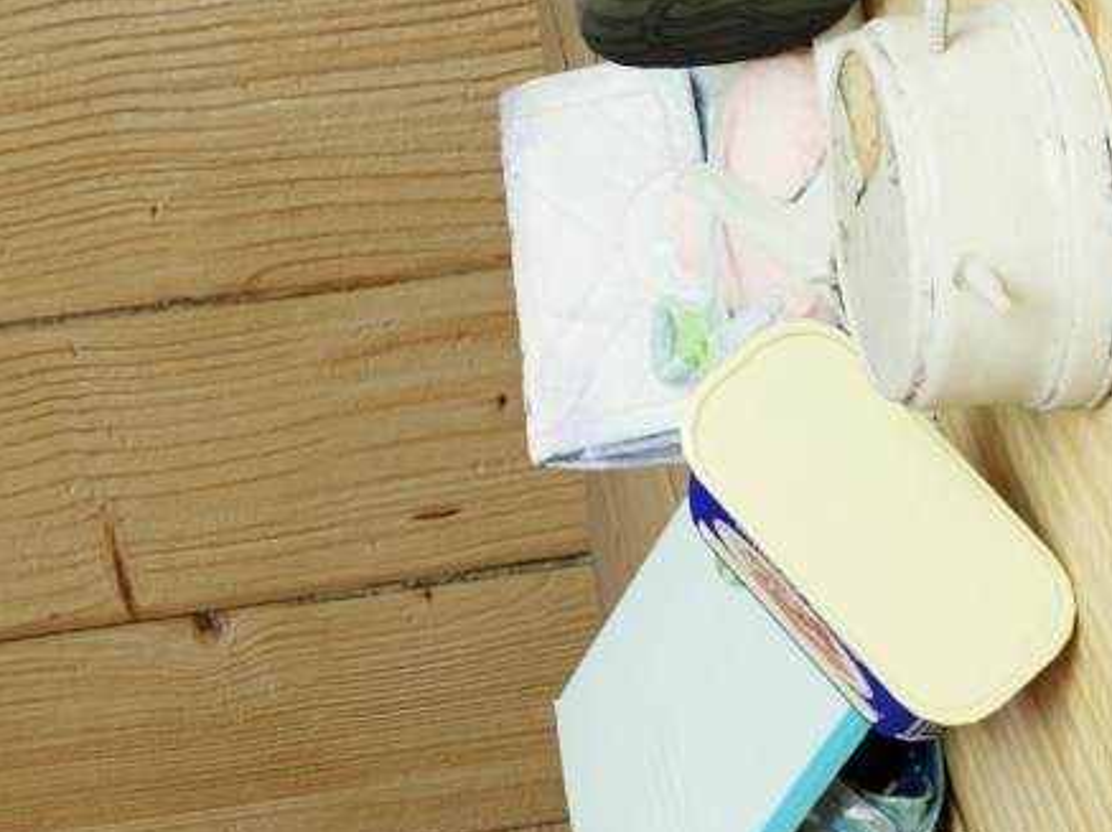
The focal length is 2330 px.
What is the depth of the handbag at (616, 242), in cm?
94.0
